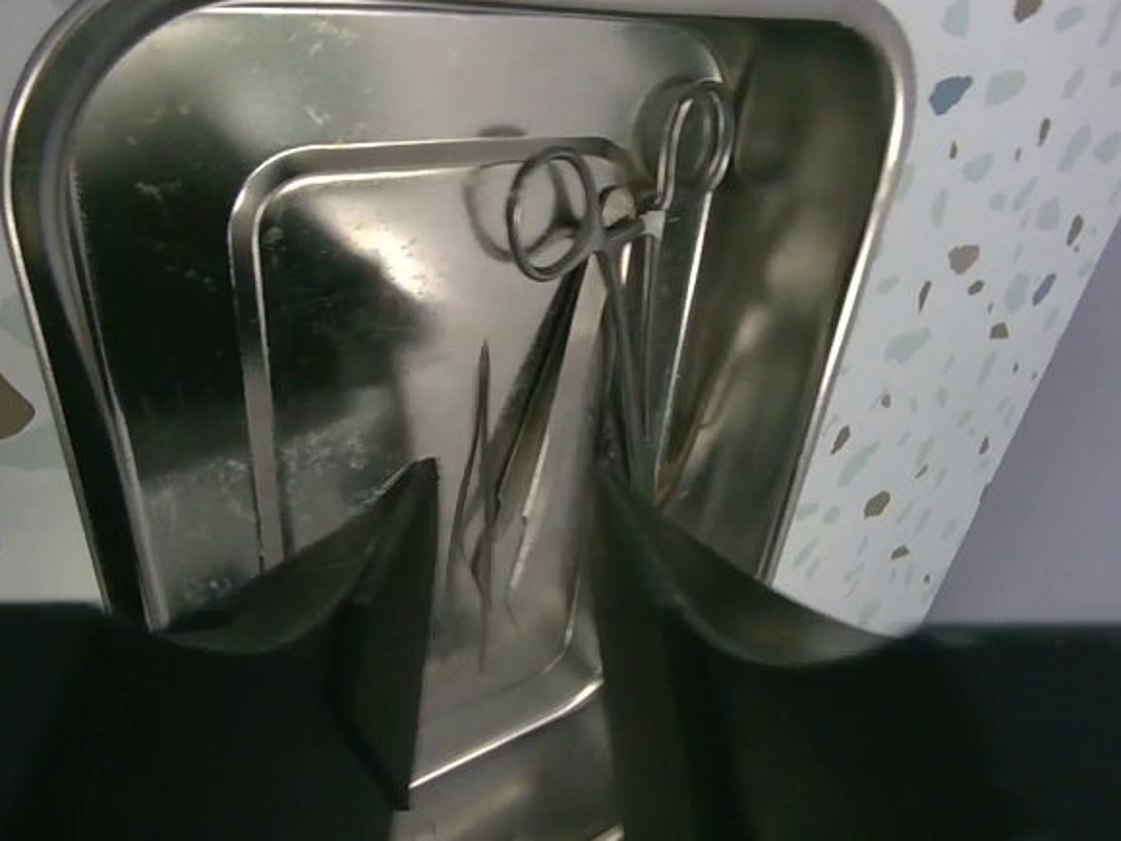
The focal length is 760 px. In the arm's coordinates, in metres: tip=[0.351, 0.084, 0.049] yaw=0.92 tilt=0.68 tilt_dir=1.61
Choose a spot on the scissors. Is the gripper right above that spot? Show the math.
Scissors: at (615, 221)
Spot straight below the gripper: (428, 405)
Gap right in the picture ≈ 0.050 m
Gap up in the picture ≈ 0.037 m
Picture right, in the arm's axes = (cos(yaw), sin(yaw)) = (cos(0.92), sin(0.92)) = (0.606, 0.796)
Picture up, in the arm's axes = (-sin(yaw), cos(yaw)) = (-0.796, 0.606)
Move = gap right × picture right + gap up × picture up = 0.050 × (0.606, 0.796) + 0.037 × (-0.796, 0.606) = (0.001, 0.062) m
Target = tip + move = (0.351, 0.084) + (0.001, 0.062) = (0.352, 0.146) m
Length of the move = √(0.001² + 0.062²) = 0.062 m
Lined up (within 0.02 m)? 0.062 ≥ 0.02, so no
